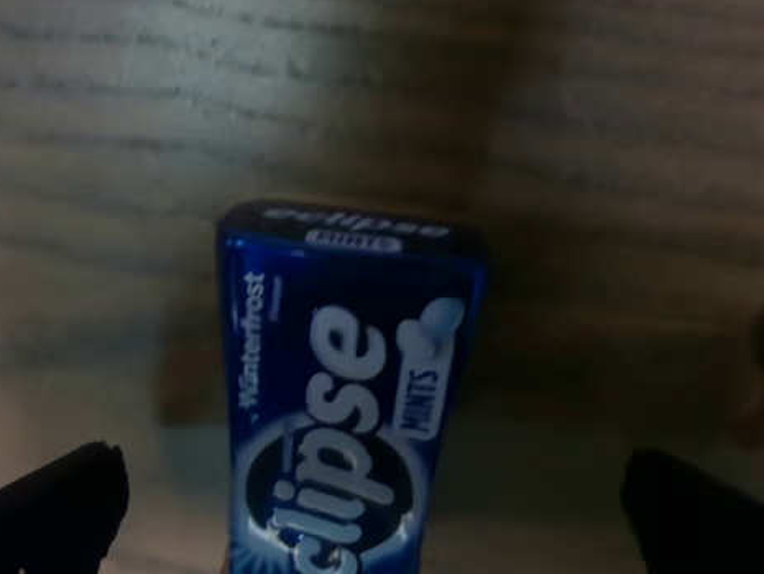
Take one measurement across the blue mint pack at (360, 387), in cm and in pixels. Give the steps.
Physical size: about 3.4 cm
Edge pixels: (227, 387), (454, 387)
Size in the image = 454 - 227 = 227 px
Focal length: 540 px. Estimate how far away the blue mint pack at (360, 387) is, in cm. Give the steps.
Depth = focal length * physical size / size in the image = 540 * 3.4 / 227 = 8.1 cm
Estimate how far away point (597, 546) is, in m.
0.115
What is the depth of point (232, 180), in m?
0.092
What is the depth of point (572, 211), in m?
0.093
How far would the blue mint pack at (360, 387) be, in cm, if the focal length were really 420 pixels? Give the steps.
Depth = focal length * physical size / size in the image = 420 * 3.4 / 227 = 6.3 cm
